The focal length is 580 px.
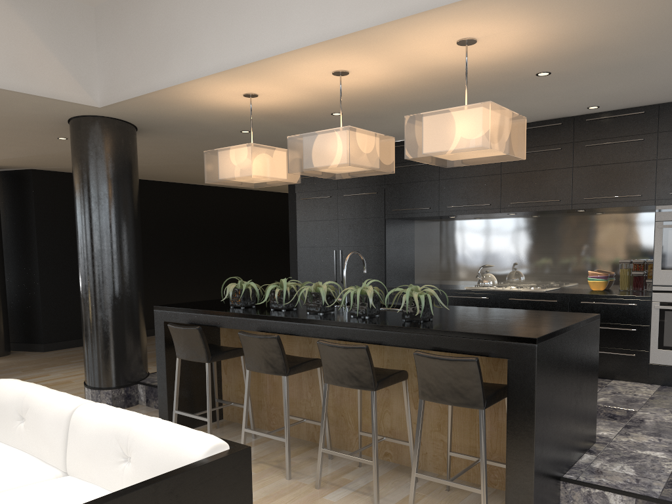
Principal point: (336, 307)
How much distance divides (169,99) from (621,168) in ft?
13.2

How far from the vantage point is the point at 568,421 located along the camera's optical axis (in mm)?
3288

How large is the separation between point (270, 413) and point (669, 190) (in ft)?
13.1

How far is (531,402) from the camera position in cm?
285

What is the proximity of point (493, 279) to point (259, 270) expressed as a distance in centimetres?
681

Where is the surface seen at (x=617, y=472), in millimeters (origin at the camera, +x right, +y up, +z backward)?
(1602, -938, -3301)

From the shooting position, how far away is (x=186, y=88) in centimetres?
440

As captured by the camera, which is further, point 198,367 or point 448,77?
point 198,367

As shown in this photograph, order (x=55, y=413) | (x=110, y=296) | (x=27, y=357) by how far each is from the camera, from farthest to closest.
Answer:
(x=27, y=357)
(x=110, y=296)
(x=55, y=413)

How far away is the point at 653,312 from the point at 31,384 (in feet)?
16.4

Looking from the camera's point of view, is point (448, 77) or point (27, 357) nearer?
point (448, 77)

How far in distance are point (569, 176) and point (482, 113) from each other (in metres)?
2.83

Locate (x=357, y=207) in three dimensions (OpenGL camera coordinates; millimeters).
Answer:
(264, 1234, -7160)

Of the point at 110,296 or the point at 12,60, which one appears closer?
the point at 12,60

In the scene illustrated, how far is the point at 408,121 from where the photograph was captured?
11.3 ft

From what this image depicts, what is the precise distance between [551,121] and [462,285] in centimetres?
220

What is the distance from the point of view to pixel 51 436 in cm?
279

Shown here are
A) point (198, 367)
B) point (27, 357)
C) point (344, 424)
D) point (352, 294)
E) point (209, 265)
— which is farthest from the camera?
point (209, 265)

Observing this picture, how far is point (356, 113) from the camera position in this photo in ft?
17.5

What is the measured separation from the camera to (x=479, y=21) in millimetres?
3166

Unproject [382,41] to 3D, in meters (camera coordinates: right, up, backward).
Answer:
(0.28, 1.59, -3.46)

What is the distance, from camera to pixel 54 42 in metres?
4.62

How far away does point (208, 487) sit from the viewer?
2.11m
